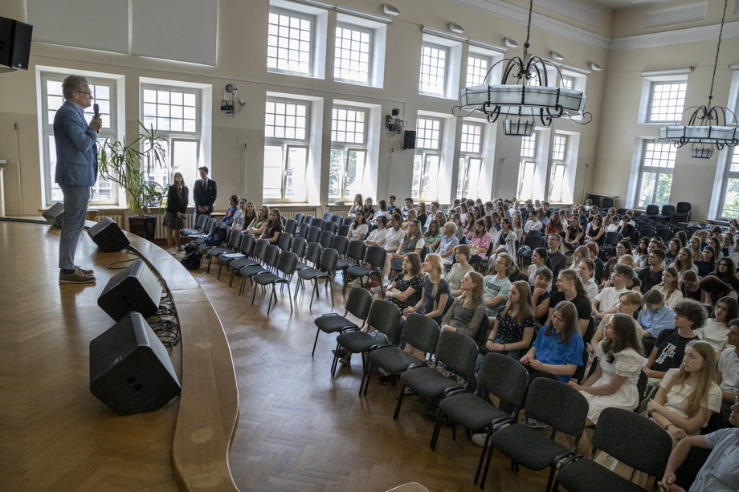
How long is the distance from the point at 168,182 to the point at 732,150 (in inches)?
650

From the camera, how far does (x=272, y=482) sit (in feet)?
10.2

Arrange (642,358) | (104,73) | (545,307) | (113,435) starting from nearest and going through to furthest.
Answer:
(113,435), (642,358), (545,307), (104,73)

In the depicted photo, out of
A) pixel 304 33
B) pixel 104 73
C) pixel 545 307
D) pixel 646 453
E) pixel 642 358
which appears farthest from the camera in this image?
pixel 304 33

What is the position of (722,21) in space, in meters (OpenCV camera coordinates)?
(10.42, -6.64, 14.13)

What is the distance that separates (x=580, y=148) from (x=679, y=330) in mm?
15626

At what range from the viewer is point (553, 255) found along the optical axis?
6.87 m

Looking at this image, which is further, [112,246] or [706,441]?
[112,246]

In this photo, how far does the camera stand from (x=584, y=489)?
2.72m

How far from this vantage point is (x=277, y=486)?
3.06 meters

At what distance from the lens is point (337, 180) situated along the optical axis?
1330 centimetres

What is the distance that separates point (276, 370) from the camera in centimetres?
475

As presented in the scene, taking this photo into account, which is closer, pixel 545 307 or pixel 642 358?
pixel 642 358

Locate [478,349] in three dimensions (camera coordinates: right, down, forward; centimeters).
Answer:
(94, 89, 412)

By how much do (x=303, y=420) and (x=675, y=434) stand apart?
104 inches

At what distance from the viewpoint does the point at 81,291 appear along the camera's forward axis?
13.2 feet

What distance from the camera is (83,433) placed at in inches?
89.4

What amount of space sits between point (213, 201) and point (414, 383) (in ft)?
25.5

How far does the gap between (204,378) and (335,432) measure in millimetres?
1434

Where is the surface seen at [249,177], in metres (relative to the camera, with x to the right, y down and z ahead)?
(-2.88, -1.63, 11.46)

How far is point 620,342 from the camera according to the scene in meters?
3.57

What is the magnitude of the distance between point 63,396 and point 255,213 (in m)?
7.00

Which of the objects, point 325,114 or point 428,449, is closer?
point 428,449
